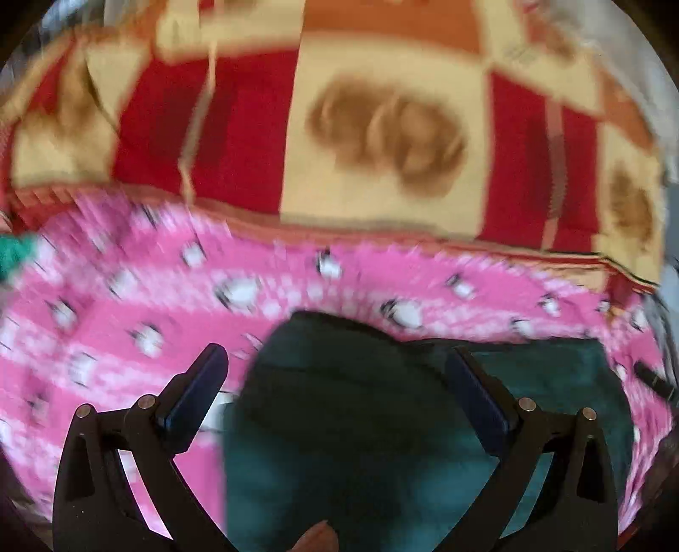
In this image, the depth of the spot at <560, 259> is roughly 0.322 m.
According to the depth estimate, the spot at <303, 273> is 0.331 m from the camera.
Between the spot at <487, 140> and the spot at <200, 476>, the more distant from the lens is the spot at <487, 140>.
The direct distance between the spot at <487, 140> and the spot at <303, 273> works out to 0.313 m.
